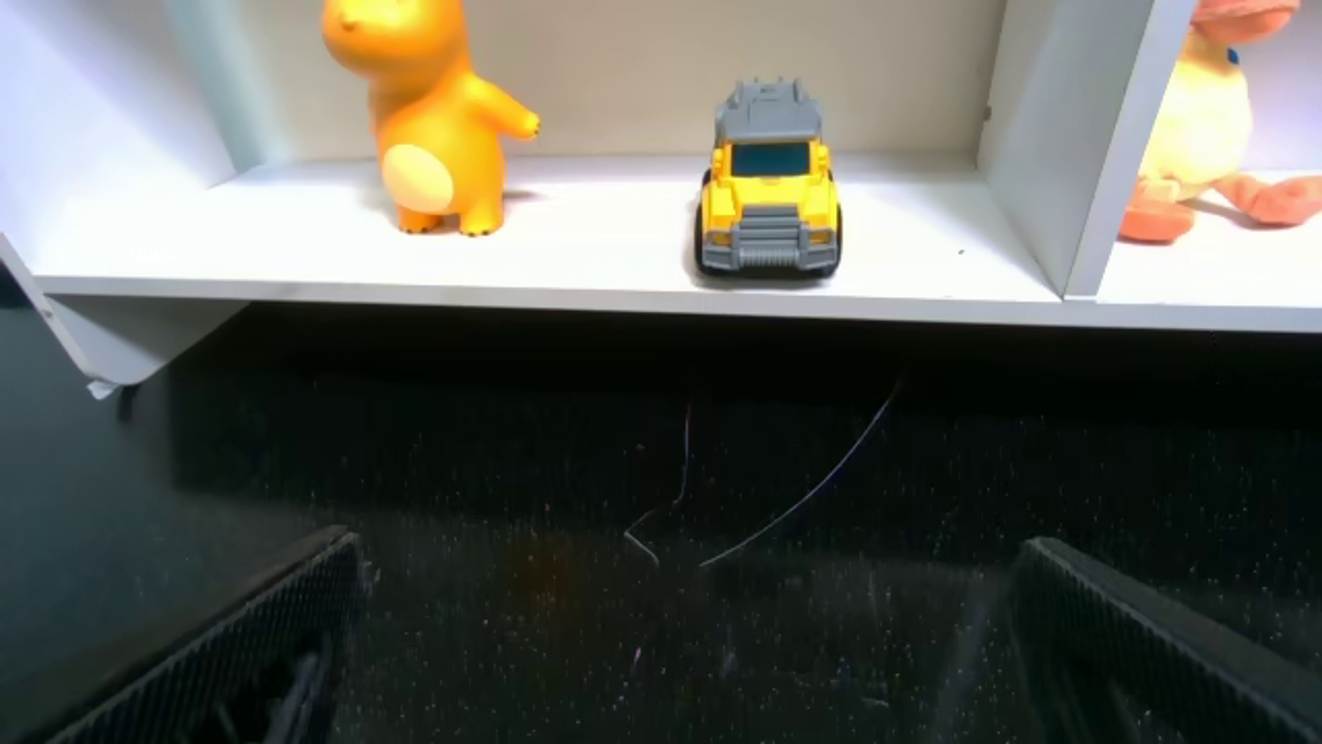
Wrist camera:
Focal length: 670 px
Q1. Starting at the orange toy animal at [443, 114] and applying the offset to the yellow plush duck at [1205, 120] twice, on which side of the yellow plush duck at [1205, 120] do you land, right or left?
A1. right

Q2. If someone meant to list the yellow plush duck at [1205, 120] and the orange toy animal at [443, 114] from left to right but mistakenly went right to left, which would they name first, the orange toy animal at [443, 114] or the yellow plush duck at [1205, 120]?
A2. the yellow plush duck

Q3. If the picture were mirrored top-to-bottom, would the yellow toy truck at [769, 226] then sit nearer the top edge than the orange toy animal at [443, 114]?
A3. yes

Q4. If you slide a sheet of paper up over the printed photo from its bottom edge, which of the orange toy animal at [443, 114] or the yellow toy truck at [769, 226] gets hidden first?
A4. the yellow toy truck

